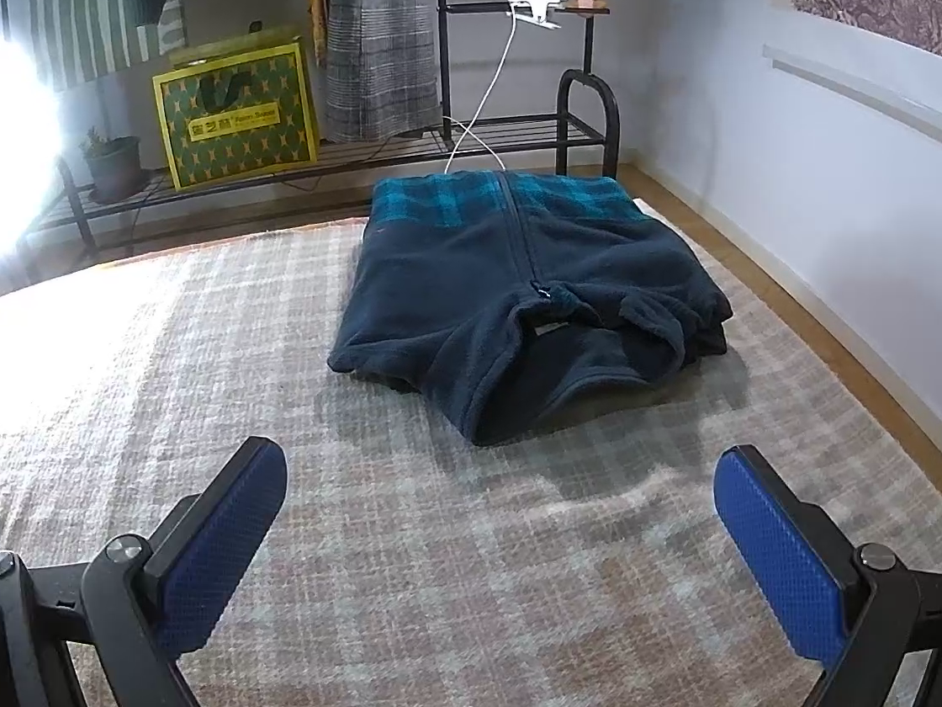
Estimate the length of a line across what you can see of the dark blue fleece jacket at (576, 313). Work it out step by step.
True span ≈ 31.3 cm
Opposite edges: (346, 300), (726, 322)
Span in the image = √((726 - 346)² + (322 - 300)²) = 381 px
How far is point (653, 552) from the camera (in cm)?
25.8
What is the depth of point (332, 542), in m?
0.267
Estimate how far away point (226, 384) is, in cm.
38.0
